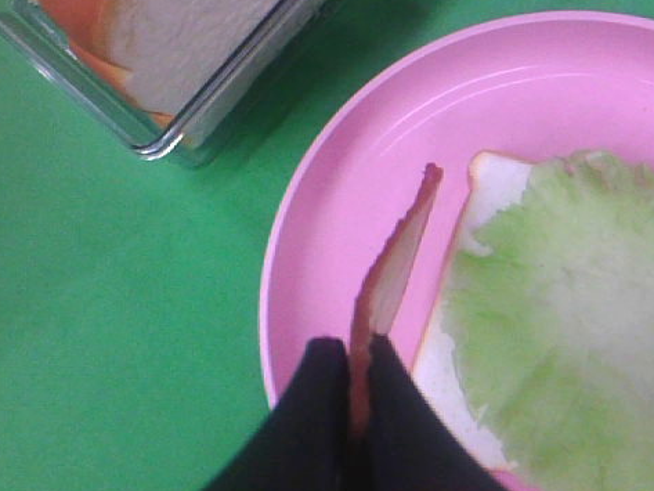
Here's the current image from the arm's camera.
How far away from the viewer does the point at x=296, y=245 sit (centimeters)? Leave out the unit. 25.2
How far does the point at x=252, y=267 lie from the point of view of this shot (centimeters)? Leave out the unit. 27.6
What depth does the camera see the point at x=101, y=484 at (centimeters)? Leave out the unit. 27.5
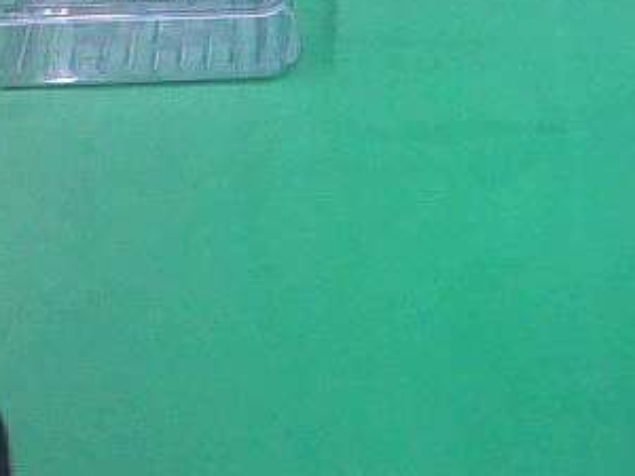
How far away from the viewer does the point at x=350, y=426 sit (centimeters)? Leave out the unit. 35.0
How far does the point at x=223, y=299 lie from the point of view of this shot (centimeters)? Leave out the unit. 38.2
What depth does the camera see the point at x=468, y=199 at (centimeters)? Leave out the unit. 39.4
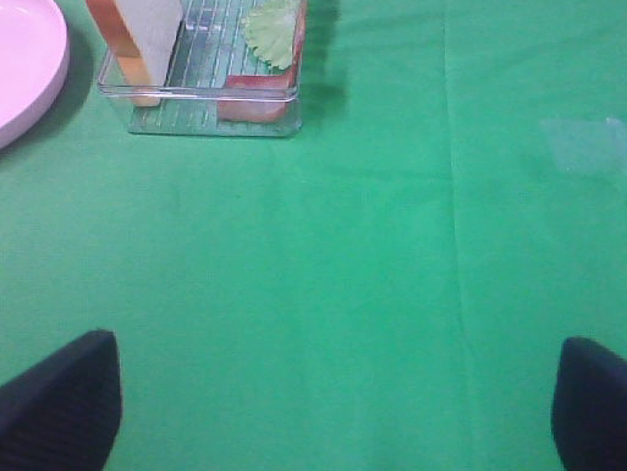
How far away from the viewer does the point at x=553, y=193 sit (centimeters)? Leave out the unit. 39.9
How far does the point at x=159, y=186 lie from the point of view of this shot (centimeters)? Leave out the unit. 41.5
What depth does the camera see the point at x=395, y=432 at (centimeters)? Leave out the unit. 32.2
